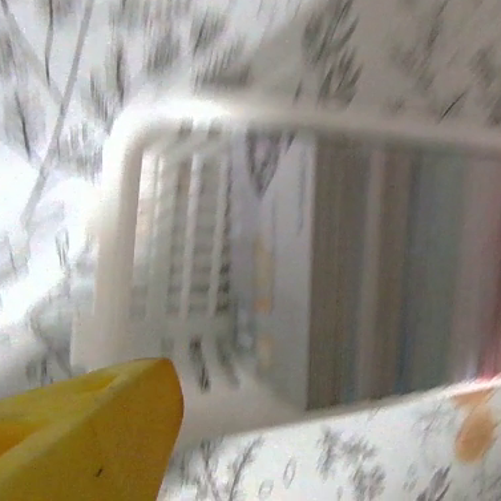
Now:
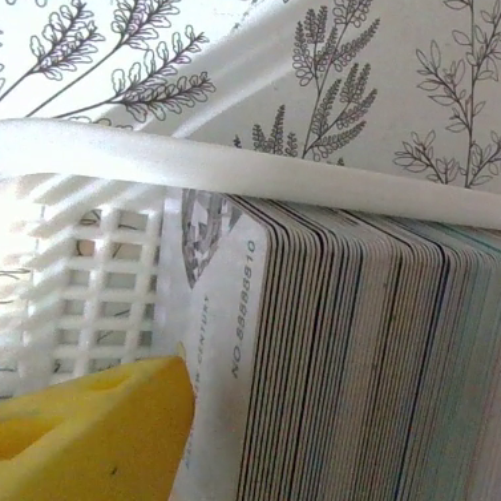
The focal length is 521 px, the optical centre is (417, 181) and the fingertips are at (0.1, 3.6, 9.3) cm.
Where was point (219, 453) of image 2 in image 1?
[295, 286]
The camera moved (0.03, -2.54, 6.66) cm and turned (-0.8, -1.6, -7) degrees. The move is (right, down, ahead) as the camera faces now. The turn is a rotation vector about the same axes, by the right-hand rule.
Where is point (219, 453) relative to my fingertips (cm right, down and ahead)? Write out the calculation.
Match in image 1: (295, 286)
Lens distortion: small
Corrected for the turn = (295, 286) rotated by (0.8, 1.6, 7) degrees = (299, 263)
Parallax in y = 263 - 453 = -190 px
Pixels from centre = 263 - 181 = 82 px
Depth = (focal length · move down - pixels from centre · move ahead) / parallax = (521 · (-2.54) - 82 · 6.66) / (-190) = (-1323.34 - 546.12) / (-190) = -1869.46 / (-190) = 9.8 cm
Right of the camera = (x - centre x) · depth / focal length = (219 - 417) · 9.8 / 521 = -3.7 cm
Down from the camera = (y - centre y) · depth / focal length = (453 - 181) · 9.8 / 521 = 5.1 cm
From the fingertips = (right, down, depth) - fingertips = (-3.7, 5.1, 9.8) - (0.1, 3.6, 9.3) = (-3.8, 1.5, 0.5) cm
Between the fingers? maybe
